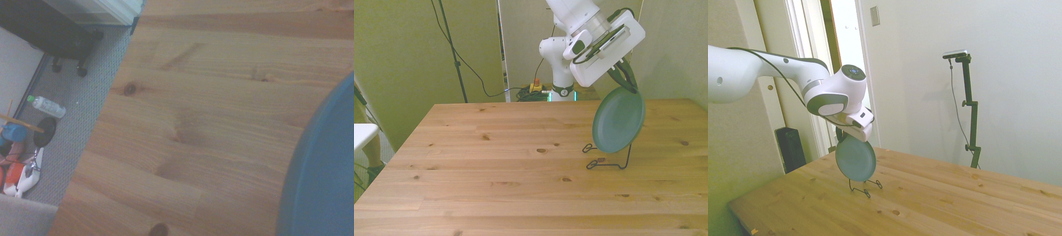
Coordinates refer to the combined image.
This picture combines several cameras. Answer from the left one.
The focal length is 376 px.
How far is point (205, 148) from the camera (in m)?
0.45
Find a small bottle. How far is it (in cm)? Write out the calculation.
Pixel: (46, 107)
Opposite edges: (28, 97), (64, 114)
Apparent size = √((64 - 28)² + (114 - 97)²) = 40 px
True size ≈ 20.2 cm
Distance from the camera = focal length × true size / apparent size = 376 × 20.2 / 40 = 189.9 cm
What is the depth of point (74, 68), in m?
2.23
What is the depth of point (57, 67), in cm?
227.8
